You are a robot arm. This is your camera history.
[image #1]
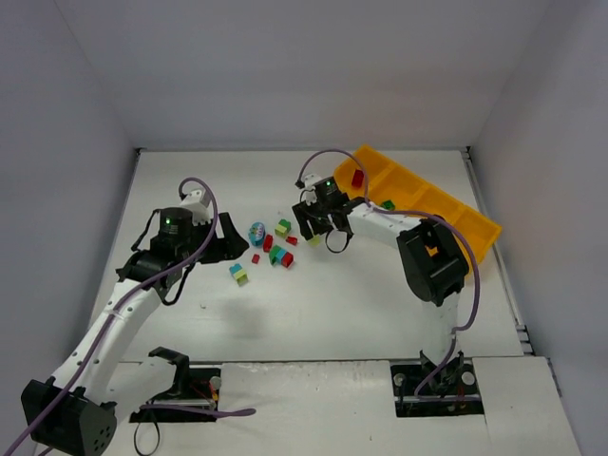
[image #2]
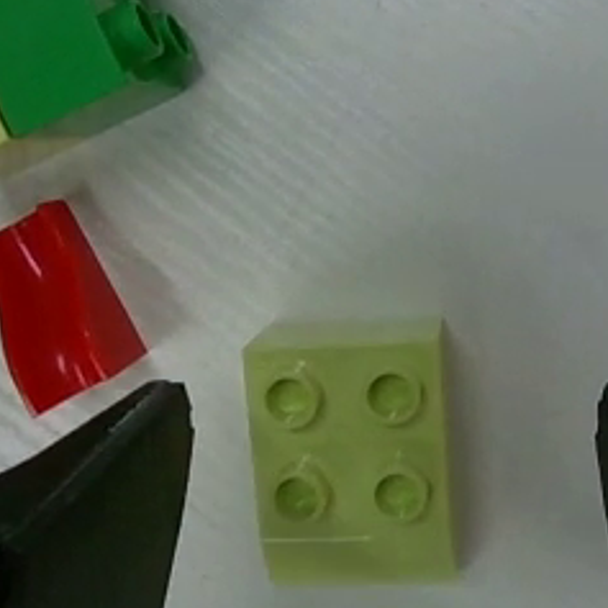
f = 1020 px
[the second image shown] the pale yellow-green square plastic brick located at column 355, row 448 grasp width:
3.1 cm
